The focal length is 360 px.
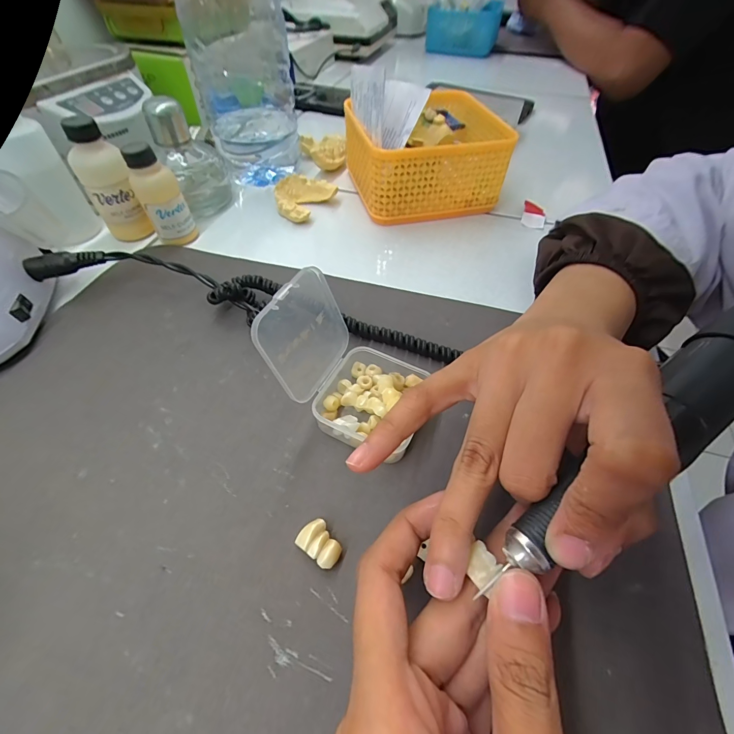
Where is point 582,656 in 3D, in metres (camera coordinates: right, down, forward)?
(0.085, 0.115, 0.142)

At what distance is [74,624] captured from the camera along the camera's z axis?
145 mm

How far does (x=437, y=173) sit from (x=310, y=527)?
11.36 inches

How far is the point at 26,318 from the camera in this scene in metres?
0.23

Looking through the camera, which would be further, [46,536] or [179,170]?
[179,170]

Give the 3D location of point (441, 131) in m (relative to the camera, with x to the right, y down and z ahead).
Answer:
(0.070, -0.218, 0.333)

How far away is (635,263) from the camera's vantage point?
19.4 cm

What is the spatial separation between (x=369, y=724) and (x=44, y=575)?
15.3 centimetres

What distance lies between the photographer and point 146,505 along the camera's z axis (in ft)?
0.57

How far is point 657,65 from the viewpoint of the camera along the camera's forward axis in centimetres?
55.2

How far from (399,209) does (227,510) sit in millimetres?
274

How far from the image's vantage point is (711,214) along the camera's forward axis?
0.23 meters

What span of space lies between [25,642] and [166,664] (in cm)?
5.7

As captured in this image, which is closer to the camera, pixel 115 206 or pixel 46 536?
pixel 46 536

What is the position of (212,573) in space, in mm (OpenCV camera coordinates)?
(-66, 88, 154)

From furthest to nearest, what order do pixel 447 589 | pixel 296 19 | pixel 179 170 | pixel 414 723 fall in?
pixel 296 19 → pixel 179 170 → pixel 447 589 → pixel 414 723

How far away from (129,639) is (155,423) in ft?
0.33

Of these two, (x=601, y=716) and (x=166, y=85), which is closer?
(x=601, y=716)

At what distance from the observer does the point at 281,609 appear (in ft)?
0.48

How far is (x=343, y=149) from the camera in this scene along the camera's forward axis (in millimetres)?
393

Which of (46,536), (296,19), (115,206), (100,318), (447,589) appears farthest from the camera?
(296,19)

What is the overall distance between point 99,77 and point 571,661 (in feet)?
1.68

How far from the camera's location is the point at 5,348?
8.53 inches
